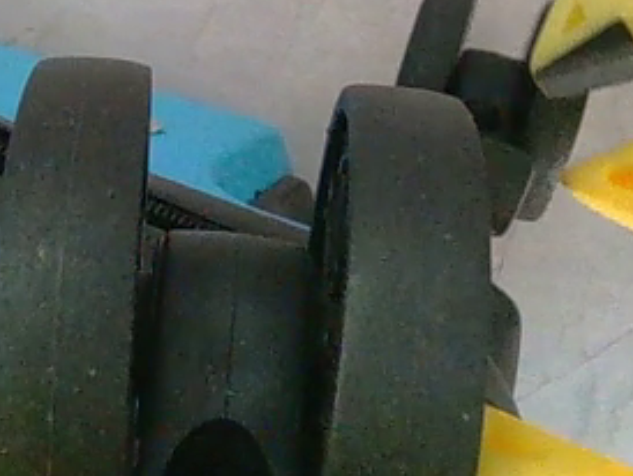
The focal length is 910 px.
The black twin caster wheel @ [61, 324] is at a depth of 70 millimeters.
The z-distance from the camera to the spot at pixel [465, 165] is 80 millimeters.
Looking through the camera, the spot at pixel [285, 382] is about 87 millimeters away.
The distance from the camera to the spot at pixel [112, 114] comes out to 78 millimeters.
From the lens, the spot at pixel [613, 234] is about 303 millimeters away.
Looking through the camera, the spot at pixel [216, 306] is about 89 millimeters away.
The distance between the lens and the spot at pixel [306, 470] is 82 millimeters.
